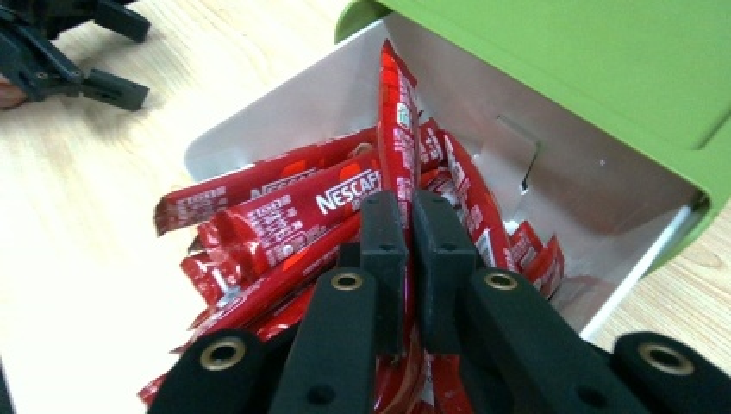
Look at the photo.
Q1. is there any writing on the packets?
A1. yes, there's printed white text on them.

Q2. What distance is the red sachet at 397,130 from the camera at?
A2. 13.5 cm.

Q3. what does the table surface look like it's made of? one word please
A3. wood

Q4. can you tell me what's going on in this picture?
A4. a black gripper is holding a red nescafe stick above a pile of similar sticks in an open green and white box.

Q5. how far apart the green box at 587,59 and the red sachet at 397,130
A5. 7.1 cm.

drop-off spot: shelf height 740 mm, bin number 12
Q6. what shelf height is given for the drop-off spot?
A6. the shelf height given is 740 mm.

Q7. Could you check which is nearer to the camera, the spot at 171,152 or the green box at 587,59?
A7. The green box at 587,59.

Q8. What's the 3D distance the spot at 357,26 to the spot at 606,226?
A8. 14.4 cm.

